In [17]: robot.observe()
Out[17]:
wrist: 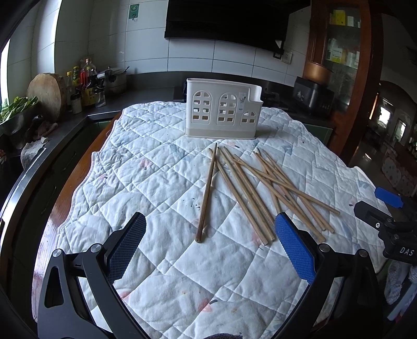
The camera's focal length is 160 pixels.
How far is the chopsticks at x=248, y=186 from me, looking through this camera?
Seen from the camera, the chopsticks at x=248, y=186 lies at a depth of 11 inches.

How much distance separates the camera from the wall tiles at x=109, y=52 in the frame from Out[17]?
In camera coordinates, the wall tiles at x=109, y=52 in the frame from Out[17] has a depth of 30 inches.

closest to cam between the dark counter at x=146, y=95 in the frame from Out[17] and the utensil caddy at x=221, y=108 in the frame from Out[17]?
When the dark counter at x=146, y=95 in the frame from Out[17] and the utensil caddy at x=221, y=108 in the frame from Out[17] are compared by distance to the camera, the closer is the utensil caddy.

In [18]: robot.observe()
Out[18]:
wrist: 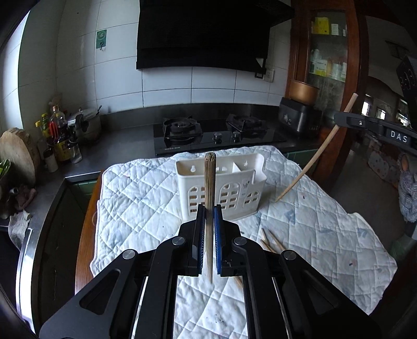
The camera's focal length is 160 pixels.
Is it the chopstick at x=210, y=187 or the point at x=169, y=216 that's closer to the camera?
Comparing the chopstick at x=210, y=187 with the point at x=169, y=216, the nearer to the camera is the chopstick at x=210, y=187.

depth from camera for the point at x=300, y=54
The depth of the point at x=300, y=54 is 37 inches.

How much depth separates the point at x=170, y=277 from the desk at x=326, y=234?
Seen from the camera, the desk at x=326, y=234 lies further off than the point at x=170, y=277 by about 10 inches.

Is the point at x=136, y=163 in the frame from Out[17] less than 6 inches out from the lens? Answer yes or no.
no

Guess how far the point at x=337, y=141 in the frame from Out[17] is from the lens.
The depth of the point at x=337, y=141 in the frame from Out[17] is 36 inches.

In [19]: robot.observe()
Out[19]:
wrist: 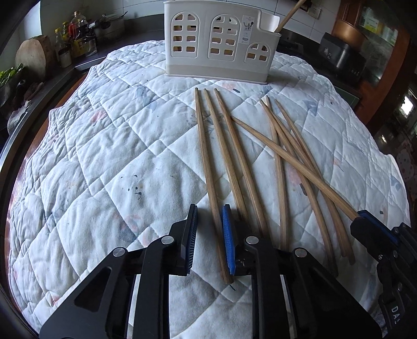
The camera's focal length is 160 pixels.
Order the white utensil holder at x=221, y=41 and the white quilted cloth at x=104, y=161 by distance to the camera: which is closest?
Comparing the white utensil holder at x=221, y=41 with the white quilted cloth at x=104, y=161, the nearer to the camera is the white quilted cloth.

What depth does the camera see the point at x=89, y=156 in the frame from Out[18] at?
Measured from the camera, the point at x=89, y=156 in the frame from Out[18] is 24 inches away.

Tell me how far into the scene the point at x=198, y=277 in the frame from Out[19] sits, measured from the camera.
Looking through the camera, the point at x=198, y=277 in the frame from Out[19] is about 4 inches away.

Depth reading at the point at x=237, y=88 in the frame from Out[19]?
The point at x=237, y=88 in the frame from Out[19] is at a depth of 9 inches.

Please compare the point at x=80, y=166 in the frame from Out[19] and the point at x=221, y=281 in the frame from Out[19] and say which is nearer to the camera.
Comparing the point at x=80, y=166 in the frame from Out[19] with the point at x=221, y=281 in the frame from Out[19], the nearer to the camera is the point at x=221, y=281 in the frame from Out[19].

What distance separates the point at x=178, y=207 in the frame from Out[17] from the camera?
The z-distance from the camera to the point at x=178, y=207 in the frame from Out[17] is 9 inches.

